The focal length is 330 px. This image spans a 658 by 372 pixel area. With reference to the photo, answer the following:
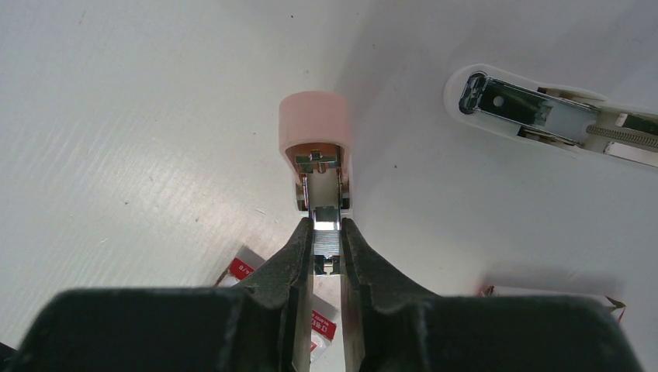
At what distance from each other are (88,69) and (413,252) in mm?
185

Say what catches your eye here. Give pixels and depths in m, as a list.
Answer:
- stapler [313, 136]: 0.093 m
- staples [325, 239]: 0.151 m

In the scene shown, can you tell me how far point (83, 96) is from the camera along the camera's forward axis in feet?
0.522

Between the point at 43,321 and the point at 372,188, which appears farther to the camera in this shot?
the point at 372,188

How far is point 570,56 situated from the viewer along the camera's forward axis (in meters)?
0.153

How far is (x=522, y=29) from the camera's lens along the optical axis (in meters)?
0.150

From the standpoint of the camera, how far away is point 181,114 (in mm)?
161

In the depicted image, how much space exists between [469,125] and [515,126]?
2.0 centimetres

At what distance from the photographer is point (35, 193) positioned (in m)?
0.172

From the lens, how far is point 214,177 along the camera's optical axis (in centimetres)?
16.9

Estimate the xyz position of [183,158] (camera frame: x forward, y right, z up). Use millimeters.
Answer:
(167, -75, 14)

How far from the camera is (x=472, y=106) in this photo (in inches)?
5.94

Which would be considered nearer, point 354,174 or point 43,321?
point 43,321

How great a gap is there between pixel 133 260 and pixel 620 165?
0.260 m

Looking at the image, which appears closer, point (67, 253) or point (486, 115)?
point (486, 115)

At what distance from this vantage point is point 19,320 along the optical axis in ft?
0.630

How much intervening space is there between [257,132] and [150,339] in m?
0.140

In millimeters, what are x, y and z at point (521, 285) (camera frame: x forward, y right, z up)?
(185, 106, -55)
